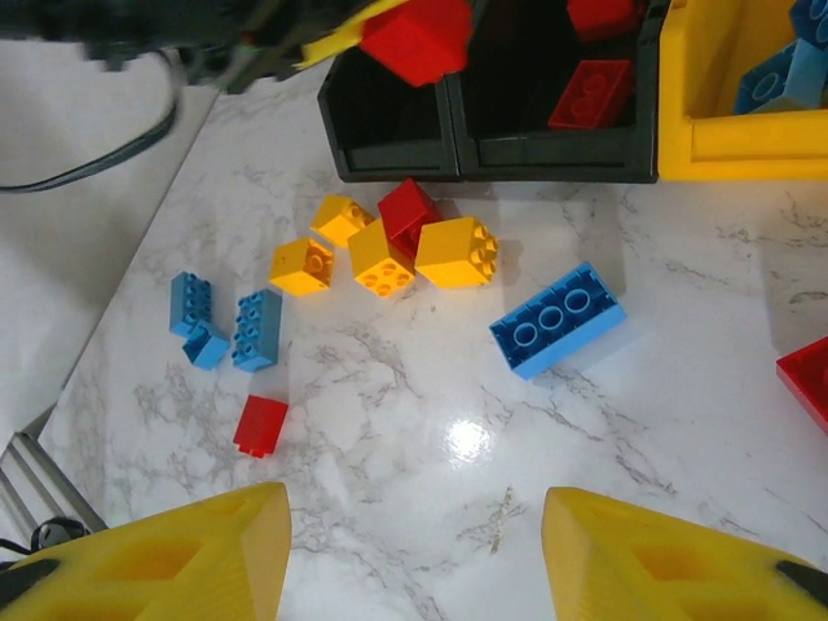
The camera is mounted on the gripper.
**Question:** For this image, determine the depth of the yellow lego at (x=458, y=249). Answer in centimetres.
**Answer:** Roughly 30.8 centimetres.

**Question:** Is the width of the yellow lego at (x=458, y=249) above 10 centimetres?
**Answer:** No.

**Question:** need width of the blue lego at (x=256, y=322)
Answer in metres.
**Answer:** Roughly 0.036 metres.

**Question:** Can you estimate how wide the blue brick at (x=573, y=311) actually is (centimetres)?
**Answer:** Roughly 3.7 centimetres.

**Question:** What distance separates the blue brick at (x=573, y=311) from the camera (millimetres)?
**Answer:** Roughly 262 millimetres.

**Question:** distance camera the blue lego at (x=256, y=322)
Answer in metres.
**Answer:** Roughly 0.416 metres.

